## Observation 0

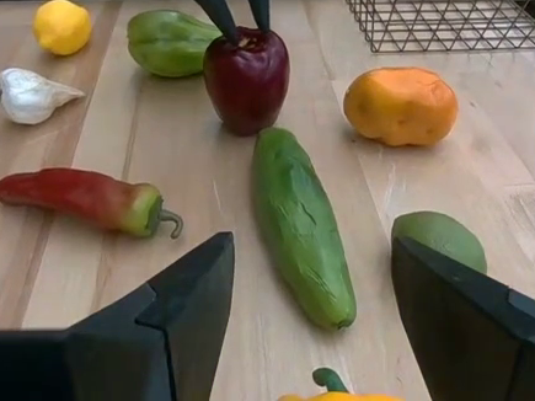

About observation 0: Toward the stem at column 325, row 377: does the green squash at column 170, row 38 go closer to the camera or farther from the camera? Closer.
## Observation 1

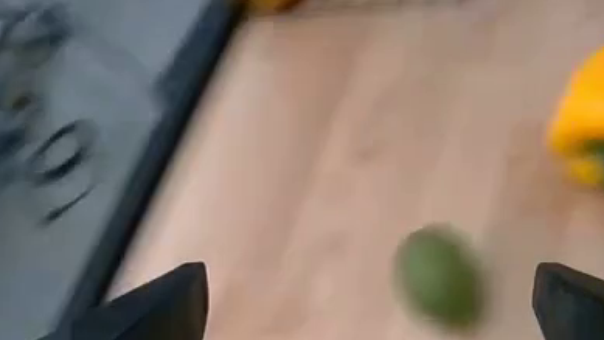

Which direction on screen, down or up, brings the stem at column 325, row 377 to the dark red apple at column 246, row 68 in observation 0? Up.
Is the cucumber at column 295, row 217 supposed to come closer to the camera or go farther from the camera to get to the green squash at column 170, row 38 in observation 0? Farther.
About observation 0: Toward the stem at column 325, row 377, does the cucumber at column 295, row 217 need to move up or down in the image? Down.
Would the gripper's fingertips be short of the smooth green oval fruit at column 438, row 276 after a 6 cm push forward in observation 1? Yes.
